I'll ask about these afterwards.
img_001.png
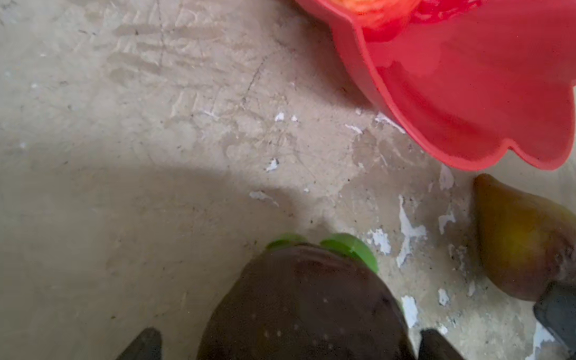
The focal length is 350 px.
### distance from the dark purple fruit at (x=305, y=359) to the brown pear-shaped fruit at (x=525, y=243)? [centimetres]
about 14.8 cm

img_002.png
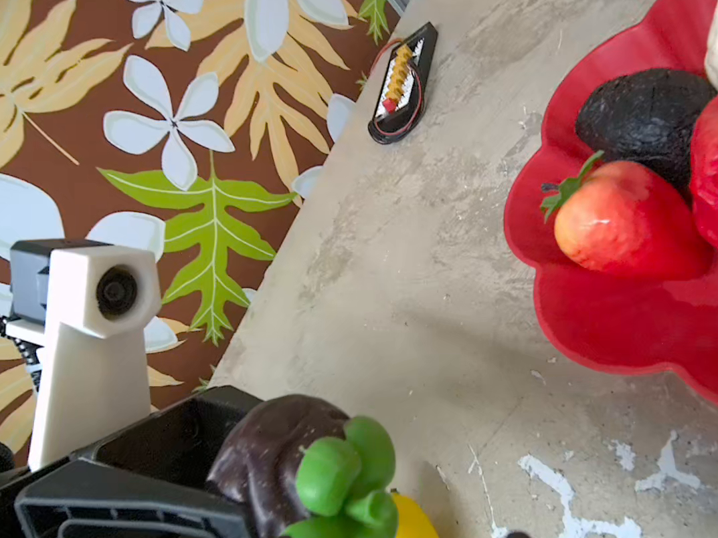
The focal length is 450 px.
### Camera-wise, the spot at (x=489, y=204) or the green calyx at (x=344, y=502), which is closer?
the green calyx at (x=344, y=502)

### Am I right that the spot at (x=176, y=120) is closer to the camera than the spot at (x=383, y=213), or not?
nope

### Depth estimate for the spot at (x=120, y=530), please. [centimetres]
about 15.9 cm

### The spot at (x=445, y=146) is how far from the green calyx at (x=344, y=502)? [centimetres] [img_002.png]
about 38.2 cm

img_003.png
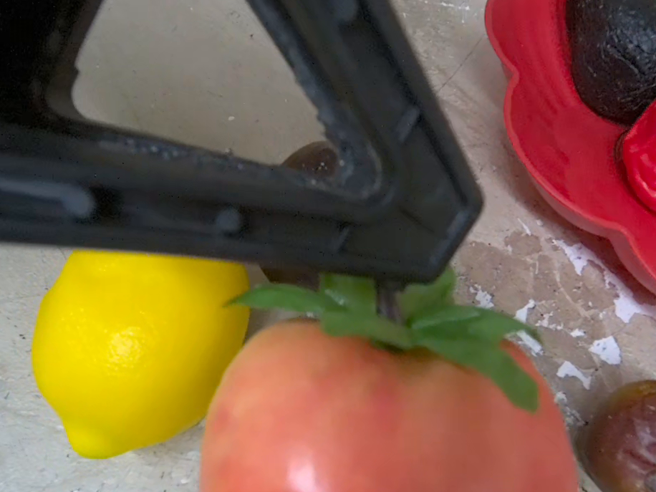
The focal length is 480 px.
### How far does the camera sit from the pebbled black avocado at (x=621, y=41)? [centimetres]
about 25.6 cm

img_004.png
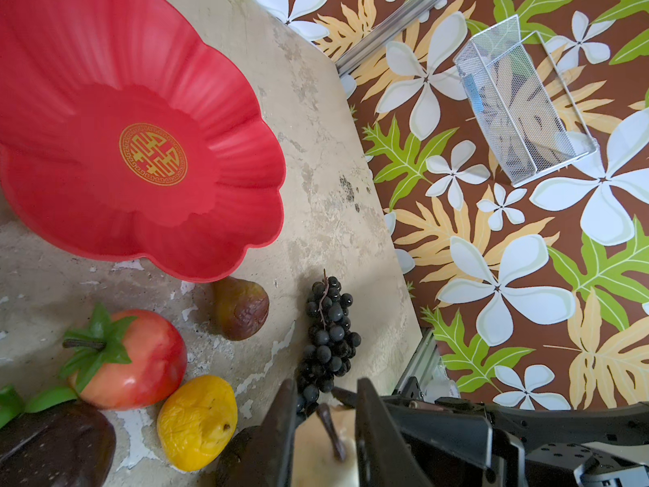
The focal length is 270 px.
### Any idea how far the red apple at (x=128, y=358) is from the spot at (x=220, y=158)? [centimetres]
about 22.3 cm

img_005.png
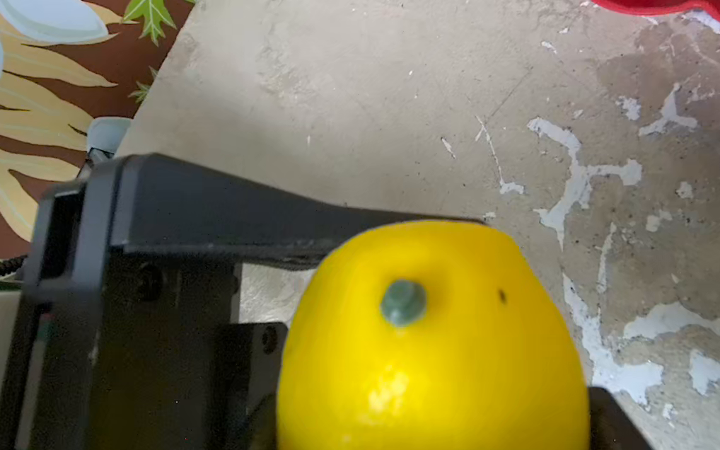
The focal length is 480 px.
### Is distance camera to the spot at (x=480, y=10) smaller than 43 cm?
yep

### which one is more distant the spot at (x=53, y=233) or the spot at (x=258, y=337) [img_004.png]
the spot at (x=258, y=337)

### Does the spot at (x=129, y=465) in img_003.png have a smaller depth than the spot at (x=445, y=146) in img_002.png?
yep

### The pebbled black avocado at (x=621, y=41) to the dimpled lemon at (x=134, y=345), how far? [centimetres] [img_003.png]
about 27.2 cm

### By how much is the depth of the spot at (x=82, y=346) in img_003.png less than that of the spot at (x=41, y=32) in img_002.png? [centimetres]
37.6 cm

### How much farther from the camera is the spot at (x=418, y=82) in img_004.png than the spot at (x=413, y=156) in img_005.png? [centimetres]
35.8 cm

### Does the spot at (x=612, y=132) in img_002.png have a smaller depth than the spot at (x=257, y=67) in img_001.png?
nope

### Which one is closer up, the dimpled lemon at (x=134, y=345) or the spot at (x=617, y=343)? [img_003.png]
the dimpled lemon at (x=134, y=345)

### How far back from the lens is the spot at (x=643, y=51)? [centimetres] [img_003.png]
about 25.3 cm

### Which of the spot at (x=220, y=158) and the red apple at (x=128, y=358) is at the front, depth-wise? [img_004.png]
the red apple at (x=128, y=358)

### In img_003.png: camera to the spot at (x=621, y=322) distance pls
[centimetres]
about 22.4 cm

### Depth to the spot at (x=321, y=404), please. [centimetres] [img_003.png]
about 6.1 cm

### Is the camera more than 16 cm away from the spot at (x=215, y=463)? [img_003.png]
nope

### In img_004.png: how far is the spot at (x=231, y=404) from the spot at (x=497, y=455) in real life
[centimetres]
about 17.8 cm

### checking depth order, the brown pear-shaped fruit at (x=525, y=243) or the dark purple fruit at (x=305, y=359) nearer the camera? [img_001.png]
the dark purple fruit

